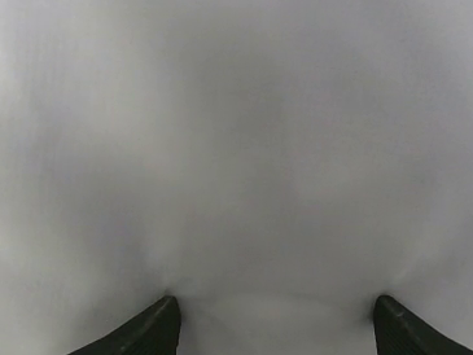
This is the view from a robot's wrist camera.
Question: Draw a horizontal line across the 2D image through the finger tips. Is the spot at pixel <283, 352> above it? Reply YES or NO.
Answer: NO

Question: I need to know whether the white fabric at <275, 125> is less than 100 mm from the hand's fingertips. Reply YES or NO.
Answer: YES

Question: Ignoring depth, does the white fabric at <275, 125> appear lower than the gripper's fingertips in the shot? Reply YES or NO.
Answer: NO

